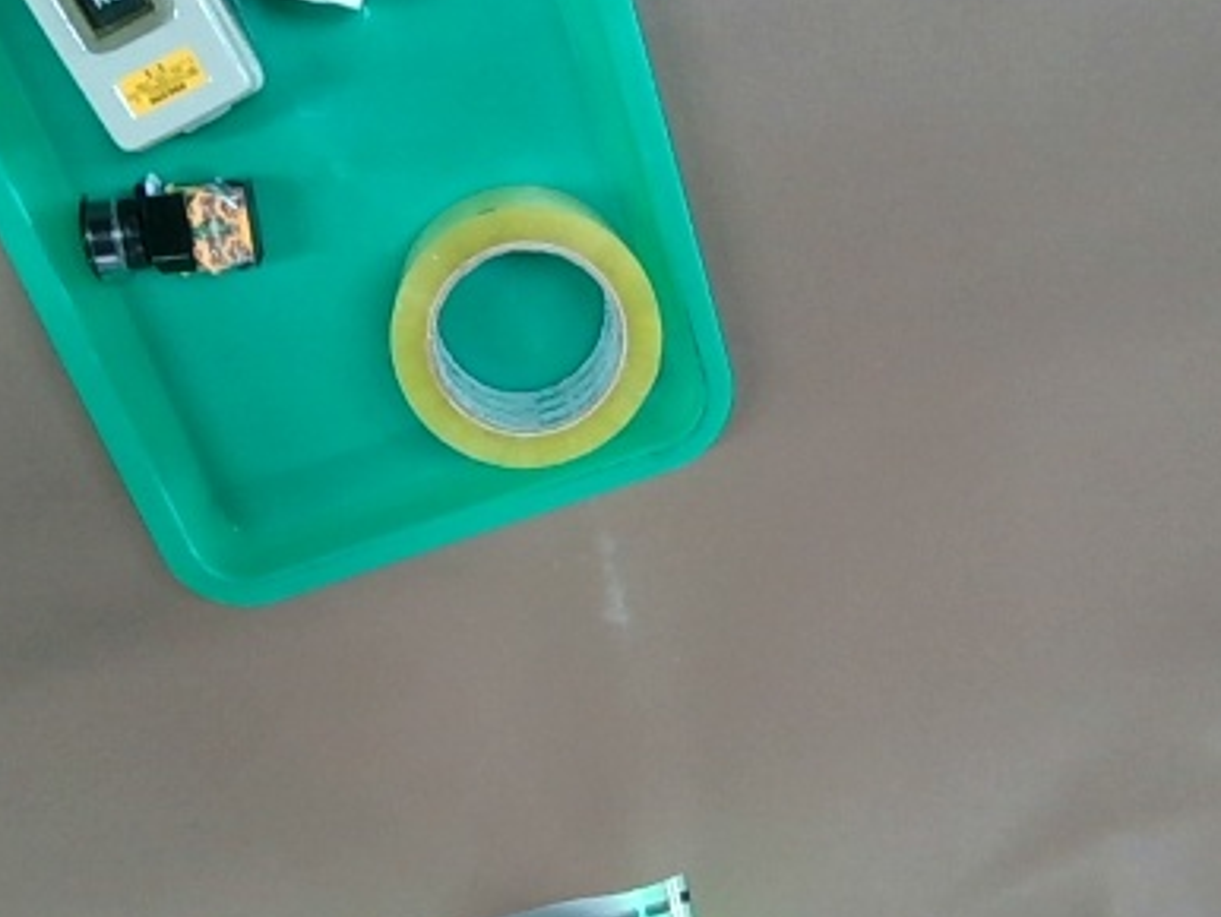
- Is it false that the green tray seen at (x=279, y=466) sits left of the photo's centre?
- No.
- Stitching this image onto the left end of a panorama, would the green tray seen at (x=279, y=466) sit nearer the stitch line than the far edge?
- No.
